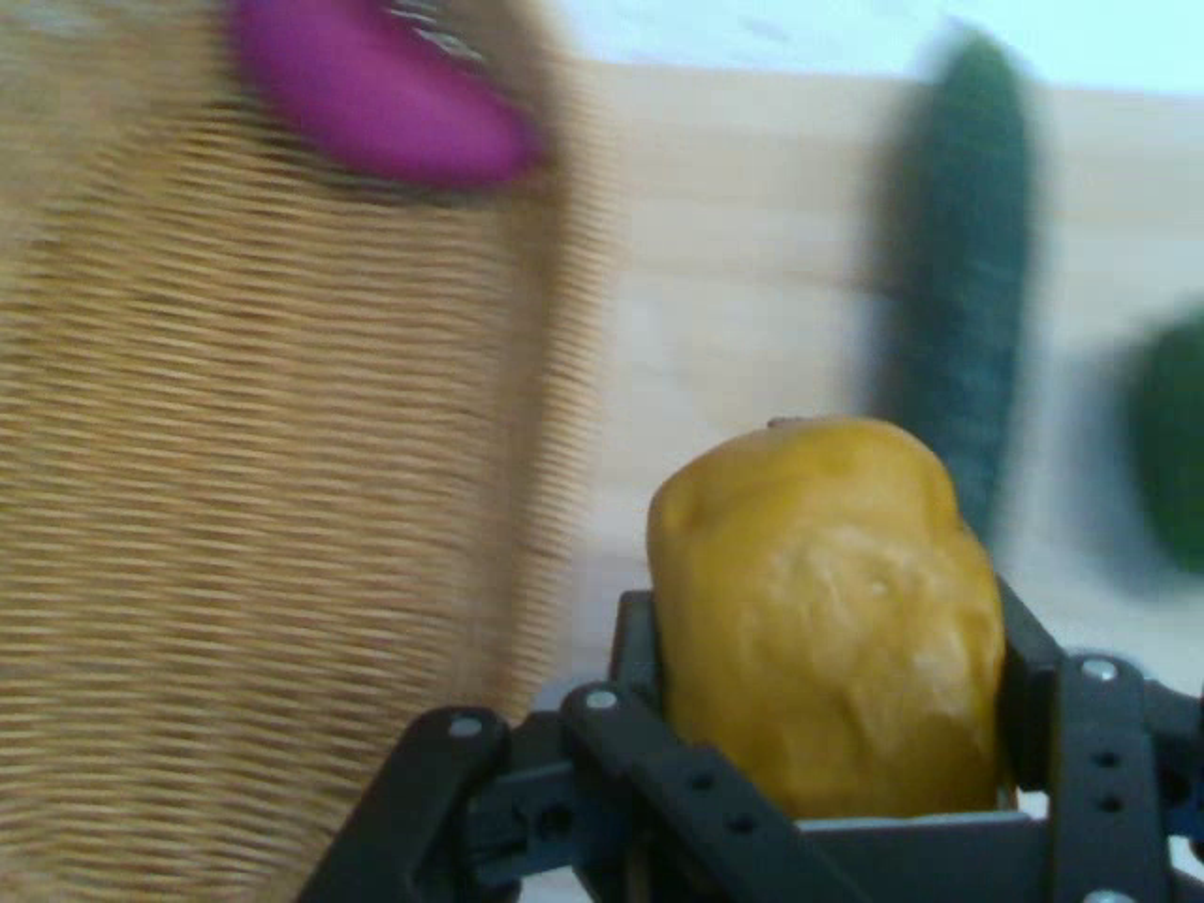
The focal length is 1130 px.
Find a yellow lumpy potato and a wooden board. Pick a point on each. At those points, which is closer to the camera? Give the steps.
Yellow lumpy potato: pixel (826, 610), depth: about 14.7 cm
Wooden board: pixel (734, 285), depth: about 35.1 cm
Compare the depths: 14.7 < 35.1
Answer: yellow lumpy potato
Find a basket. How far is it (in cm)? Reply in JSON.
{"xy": [243, 525], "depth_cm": 35.6}
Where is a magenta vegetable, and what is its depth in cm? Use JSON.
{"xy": [377, 95], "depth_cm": 33.7}
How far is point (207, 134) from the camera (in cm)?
37.8
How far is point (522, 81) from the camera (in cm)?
32.6
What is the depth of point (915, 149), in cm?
35.0
